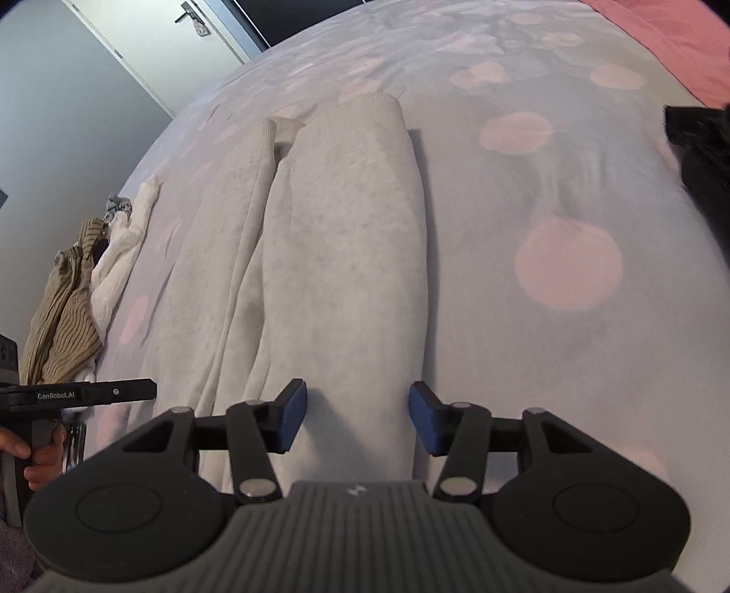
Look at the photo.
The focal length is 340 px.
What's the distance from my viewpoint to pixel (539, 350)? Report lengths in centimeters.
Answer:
16.9
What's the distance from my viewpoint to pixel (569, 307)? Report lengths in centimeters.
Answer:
17.1
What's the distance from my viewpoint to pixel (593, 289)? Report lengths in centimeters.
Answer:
16.8
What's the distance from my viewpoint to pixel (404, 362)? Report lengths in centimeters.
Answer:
16.3
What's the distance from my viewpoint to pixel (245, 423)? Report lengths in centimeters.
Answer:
8.4
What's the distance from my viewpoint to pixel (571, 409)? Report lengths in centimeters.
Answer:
14.6
